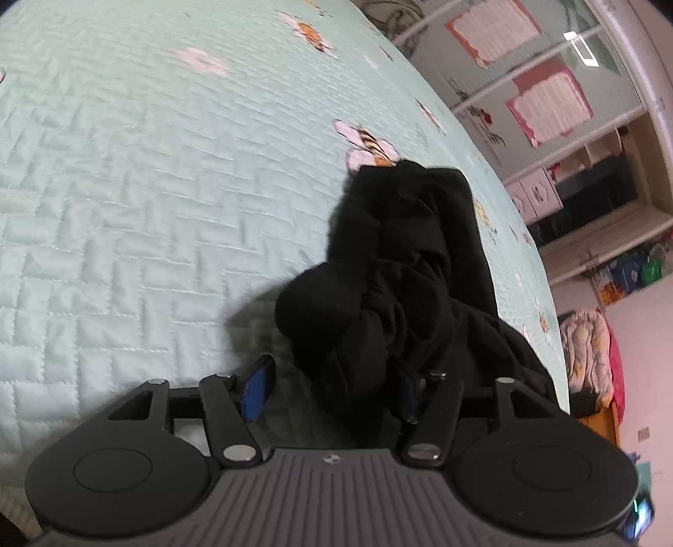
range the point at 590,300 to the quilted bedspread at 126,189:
308.7cm
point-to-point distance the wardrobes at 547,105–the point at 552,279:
146.7cm
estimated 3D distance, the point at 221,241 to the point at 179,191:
4.3cm
